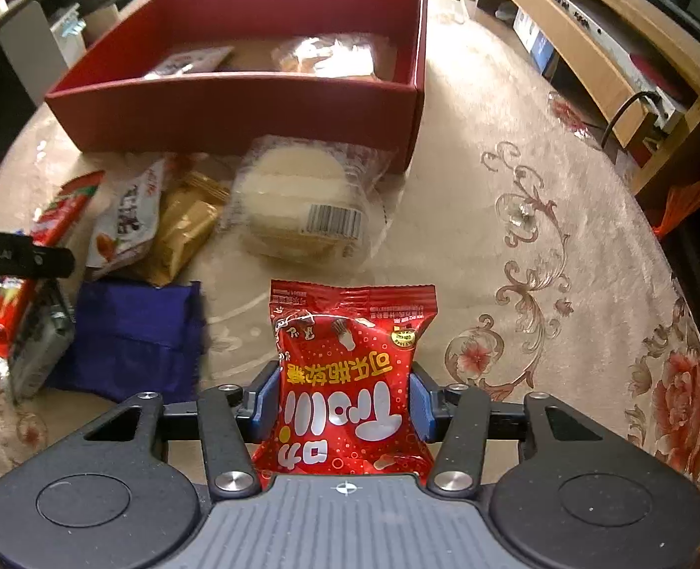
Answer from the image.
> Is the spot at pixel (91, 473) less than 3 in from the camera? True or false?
True.
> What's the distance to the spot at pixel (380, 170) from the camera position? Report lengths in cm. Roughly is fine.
20 cm.
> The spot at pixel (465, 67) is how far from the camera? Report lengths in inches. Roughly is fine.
10 in.
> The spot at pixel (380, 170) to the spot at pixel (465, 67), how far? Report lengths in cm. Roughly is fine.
16 cm.
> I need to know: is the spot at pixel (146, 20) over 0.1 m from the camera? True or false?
True.
